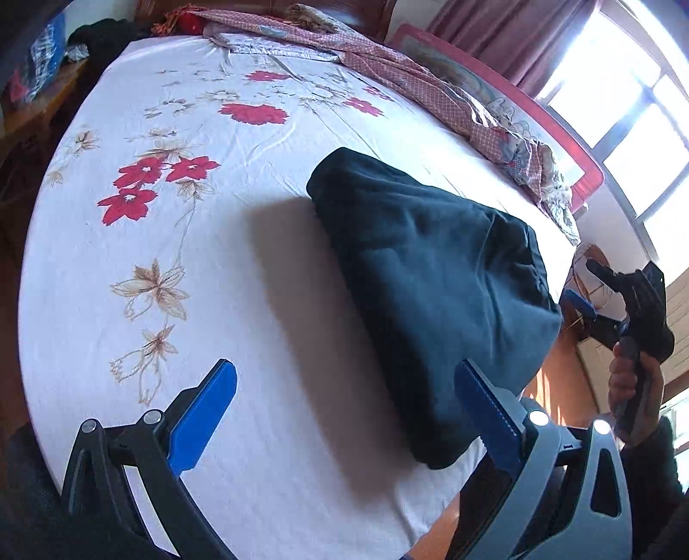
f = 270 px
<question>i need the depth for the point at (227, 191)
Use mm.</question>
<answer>roughly 222 mm</answer>
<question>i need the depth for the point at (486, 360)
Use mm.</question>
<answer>roughly 182 mm</answer>
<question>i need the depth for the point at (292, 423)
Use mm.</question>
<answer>roughly 150 mm</answer>
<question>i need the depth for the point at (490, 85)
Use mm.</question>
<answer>roughly 1079 mm</answer>
